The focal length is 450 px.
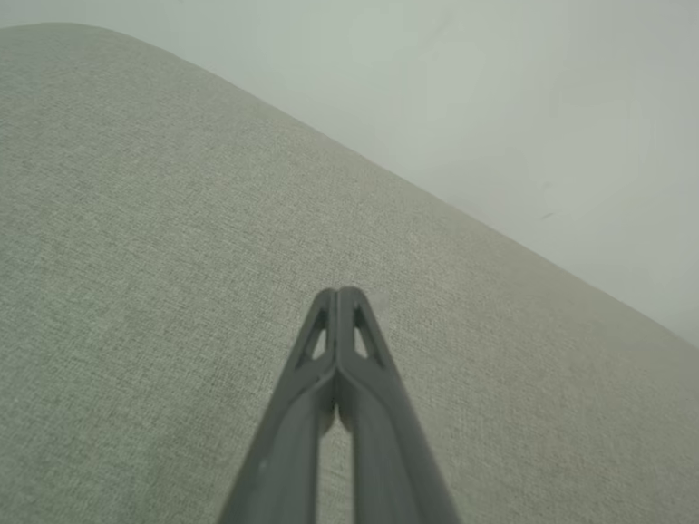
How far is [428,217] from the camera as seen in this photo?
39.3 centimetres

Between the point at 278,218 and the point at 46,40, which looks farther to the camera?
the point at 46,40

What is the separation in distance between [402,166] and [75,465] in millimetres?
547

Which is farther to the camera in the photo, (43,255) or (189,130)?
(189,130)

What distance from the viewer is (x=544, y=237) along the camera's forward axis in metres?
0.660

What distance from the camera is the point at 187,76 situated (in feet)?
1.300

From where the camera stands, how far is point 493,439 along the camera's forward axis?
23.1 centimetres

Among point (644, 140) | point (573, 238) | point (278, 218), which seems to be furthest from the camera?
point (573, 238)

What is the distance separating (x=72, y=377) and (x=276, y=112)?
0.331m

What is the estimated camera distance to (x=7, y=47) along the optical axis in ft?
1.026

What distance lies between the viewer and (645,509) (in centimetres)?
25.0

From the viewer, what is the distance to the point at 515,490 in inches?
8.54

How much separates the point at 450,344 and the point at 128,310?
0.582 feet

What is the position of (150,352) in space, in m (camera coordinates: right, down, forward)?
(-0.084, 0.038, 0.181)

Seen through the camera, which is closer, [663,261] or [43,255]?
[43,255]

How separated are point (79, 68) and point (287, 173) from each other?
18.2 centimetres

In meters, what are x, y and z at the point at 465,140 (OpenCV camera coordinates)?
(0.154, -0.161, 0.596)

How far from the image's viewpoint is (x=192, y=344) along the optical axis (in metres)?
0.192

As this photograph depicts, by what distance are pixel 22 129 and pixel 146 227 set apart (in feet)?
0.335

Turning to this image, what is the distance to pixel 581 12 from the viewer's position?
50.2cm

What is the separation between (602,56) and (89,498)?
0.630 meters

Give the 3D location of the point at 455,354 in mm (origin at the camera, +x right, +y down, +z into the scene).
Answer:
(62, 54, 263)

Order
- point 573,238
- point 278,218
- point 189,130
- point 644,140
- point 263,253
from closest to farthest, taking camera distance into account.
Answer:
point 263,253, point 278,218, point 189,130, point 644,140, point 573,238
